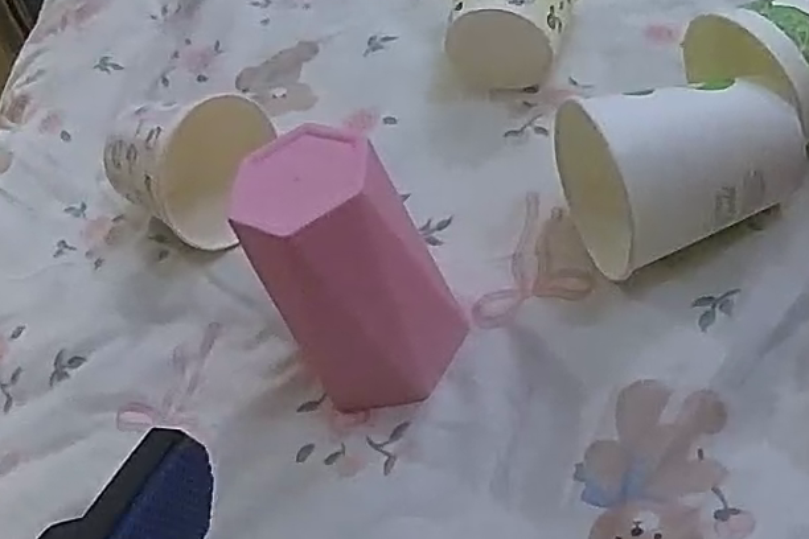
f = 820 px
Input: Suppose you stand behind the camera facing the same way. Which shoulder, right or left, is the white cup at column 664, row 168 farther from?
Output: Left.
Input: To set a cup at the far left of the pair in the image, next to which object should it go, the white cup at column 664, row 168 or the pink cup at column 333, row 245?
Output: The pink cup.
